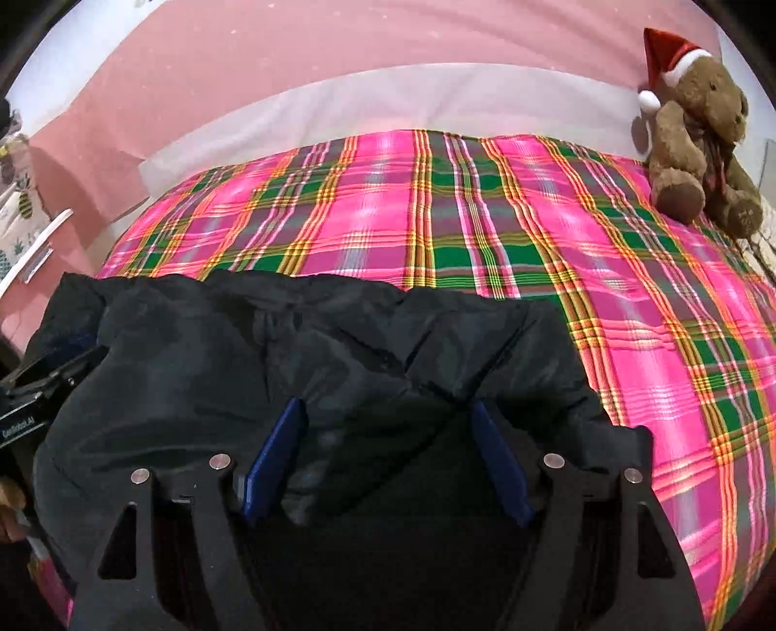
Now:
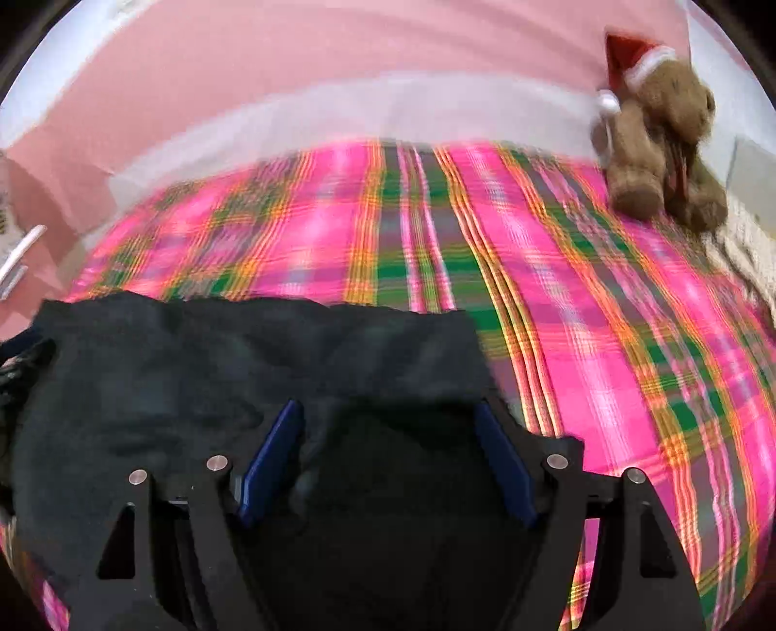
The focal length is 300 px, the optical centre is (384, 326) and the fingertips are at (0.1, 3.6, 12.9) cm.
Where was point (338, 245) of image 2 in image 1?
[390, 230]
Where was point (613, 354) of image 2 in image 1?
[669, 350]
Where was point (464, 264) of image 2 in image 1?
[524, 253]
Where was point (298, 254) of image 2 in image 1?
[347, 238]
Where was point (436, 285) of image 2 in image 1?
[499, 273]
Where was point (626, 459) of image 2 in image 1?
[682, 455]
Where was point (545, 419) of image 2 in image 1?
[611, 410]
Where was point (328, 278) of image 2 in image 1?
[383, 263]
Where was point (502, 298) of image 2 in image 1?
[565, 287]
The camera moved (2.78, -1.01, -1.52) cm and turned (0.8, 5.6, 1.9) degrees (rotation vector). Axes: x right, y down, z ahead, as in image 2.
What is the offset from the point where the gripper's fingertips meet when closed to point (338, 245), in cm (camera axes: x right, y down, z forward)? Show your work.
In image 1: (390, 230)
Lens distortion: too large to triangulate
Depth ≈ 34.6 cm
Right of the camera ≈ -5.6 cm
Down from the camera ≈ -9.7 cm
From the fingertips = (right, down, depth) − fingertips = (-5.6, -9.7, 34.6) − (0.1, 3.6, 12.9) = (-5.7, -13.3, 21.7) cm
Between the fingers? no
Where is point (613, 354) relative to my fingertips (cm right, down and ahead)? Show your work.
In image 1: (669, 350)
Lens distortion: too large to triangulate
Depth ≈ 21.5 cm
Right of the camera ≈ 20.9 cm
Down from the camera ≈ 2.5 cm
From the fingertips = (right, down, depth) − fingertips = (20.9, 2.5, 21.5) − (0.1, 3.6, 12.9) = (20.8, -1.1, 8.6) cm
Between the fingers? no
